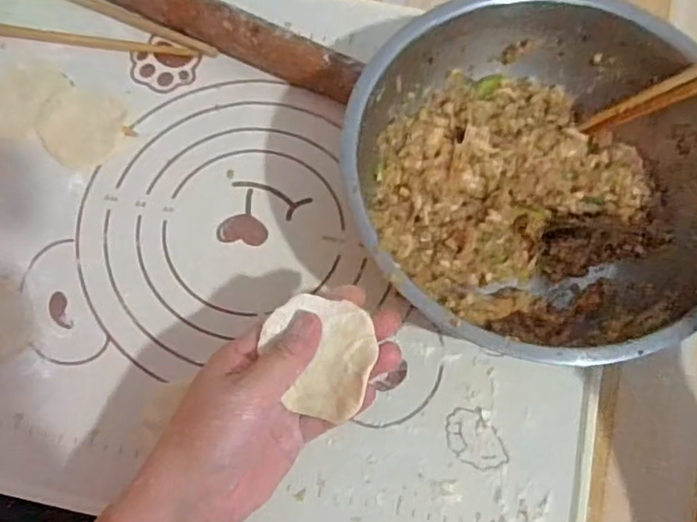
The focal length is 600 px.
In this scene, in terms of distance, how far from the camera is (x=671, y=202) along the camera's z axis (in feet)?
1.347

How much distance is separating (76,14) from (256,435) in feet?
1.180

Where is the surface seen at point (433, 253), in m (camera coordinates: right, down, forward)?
(0.054, -0.002, 0.400)

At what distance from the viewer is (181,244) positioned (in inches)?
15.87

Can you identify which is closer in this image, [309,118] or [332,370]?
[332,370]

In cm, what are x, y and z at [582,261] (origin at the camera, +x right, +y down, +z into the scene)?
(15.1, 0.4, 40.5)

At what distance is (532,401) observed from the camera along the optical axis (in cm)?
37.7

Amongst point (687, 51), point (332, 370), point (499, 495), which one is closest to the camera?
point (332, 370)

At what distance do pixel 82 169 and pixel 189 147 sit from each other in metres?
0.075

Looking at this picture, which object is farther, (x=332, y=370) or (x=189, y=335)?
(x=189, y=335)

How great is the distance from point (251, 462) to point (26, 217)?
24.3cm

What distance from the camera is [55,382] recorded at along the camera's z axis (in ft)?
1.182

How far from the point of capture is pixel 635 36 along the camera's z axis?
0.401m

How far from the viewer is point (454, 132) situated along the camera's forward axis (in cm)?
42.2

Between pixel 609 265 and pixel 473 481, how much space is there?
170 mm

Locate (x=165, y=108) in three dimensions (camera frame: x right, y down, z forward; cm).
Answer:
(-13.2, -10.6, 44.5)

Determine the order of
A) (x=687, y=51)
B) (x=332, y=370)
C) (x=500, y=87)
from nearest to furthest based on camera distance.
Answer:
1. (x=332, y=370)
2. (x=687, y=51)
3. (x=500, y=87)

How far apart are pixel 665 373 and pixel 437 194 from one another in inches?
7.28

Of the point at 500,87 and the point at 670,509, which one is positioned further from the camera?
the point at 500,87

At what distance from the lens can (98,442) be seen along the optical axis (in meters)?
0.349

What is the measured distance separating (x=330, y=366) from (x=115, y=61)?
29.3 cm

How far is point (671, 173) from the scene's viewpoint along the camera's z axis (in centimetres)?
41.1

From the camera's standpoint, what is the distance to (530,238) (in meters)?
0.408
